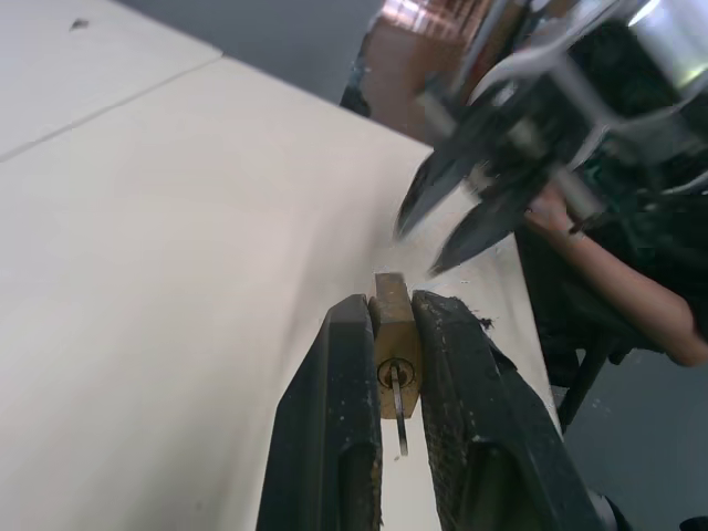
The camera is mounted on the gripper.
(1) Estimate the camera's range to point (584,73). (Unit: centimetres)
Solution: 17
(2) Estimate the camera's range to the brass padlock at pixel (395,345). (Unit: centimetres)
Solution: 9
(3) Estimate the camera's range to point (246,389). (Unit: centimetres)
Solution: 20
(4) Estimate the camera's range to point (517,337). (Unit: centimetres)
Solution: 33
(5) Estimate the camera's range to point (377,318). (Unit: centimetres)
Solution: 9
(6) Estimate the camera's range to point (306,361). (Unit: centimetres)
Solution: 7
